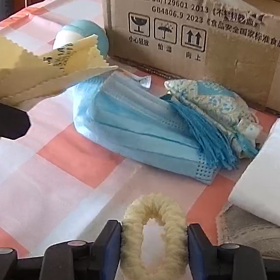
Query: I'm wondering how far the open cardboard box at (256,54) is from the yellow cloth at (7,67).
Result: 167 millimetres
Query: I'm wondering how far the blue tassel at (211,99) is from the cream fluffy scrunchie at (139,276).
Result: 137 millimetres
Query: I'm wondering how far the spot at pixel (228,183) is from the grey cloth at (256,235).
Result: 54 millimetres
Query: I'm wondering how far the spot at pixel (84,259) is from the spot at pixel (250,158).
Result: 156 millimetres
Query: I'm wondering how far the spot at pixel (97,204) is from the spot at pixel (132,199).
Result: 21 millimetres
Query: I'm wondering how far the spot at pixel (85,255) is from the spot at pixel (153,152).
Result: 114 millimetres
